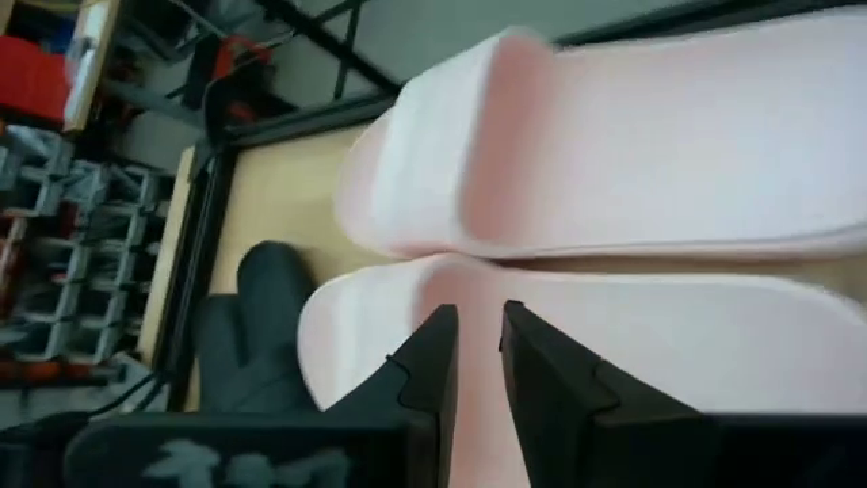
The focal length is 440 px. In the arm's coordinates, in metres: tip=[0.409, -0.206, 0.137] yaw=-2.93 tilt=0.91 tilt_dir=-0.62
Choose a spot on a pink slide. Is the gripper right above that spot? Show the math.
Pink slide: pixel (660, 147)
Where the gripper would land: (592, 334)
Gap right in the picture ≈ 0.033 m
Gap up in the picture ≈ 0.063 m
Picture right, in the arm's axes = (cos(yaw), sin(yaw)) = (cos(-2.93), sin(-2.93)) = (-0.978, -0.210)
Picture up, in the arm's axes = (-sin(yaw), cos(yaw)) = (0.210, -0.978)
Move = gap right · picture right + gap up · picture up = 0.033 · (-0.978, -0.210) + 0.063 · (0.210, -0.978) = (-0.019, -0.069) m
New position = tip + move = (0.409, -0.206) + (-0.019, -0.069) = (0.390, -0.275) m
Length of the move = √((-0.019)² + (-0.069)²) = 0.072 m
Lined up (within 0.02 m)? 0.072 ≥ 0.02, so no
